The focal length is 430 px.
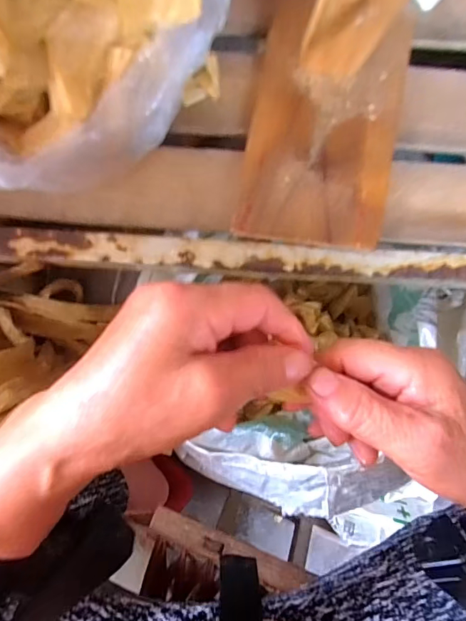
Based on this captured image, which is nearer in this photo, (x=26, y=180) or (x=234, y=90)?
(x=26, y=180)

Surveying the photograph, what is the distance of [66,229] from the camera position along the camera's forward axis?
0.311 m

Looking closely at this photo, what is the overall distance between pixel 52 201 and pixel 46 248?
0.034m

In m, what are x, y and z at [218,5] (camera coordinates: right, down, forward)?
(-0.009, -0.198, 0.285)

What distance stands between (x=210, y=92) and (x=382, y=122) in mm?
124

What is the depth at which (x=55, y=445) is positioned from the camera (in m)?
0.163

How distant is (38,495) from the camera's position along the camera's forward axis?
16.4 cm

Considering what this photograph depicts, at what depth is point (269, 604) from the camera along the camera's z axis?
34.8cm

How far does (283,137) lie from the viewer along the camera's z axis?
0.997ft

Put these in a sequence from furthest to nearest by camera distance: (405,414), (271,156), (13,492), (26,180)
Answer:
(271,156)
(26,180)
(405,414)
(13,492)

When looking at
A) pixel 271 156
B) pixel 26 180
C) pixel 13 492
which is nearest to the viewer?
pixel 13 492

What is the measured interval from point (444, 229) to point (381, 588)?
10.95 inches

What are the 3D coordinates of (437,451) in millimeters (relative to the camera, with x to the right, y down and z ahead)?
(86, 60, 179)

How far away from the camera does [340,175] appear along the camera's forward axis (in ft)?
0.992

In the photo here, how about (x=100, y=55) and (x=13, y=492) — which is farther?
(x=100, y=55)

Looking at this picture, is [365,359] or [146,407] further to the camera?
[365,359]

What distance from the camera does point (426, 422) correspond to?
18.4 centimetres

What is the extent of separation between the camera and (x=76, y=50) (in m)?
0.262

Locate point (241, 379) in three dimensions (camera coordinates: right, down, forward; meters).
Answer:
(0.003, 0.029, 0.178)

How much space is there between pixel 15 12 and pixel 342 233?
23.5 cm

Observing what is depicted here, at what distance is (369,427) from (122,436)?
0.106 m

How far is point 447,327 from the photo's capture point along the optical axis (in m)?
0.422

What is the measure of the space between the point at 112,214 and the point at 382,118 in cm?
20.3
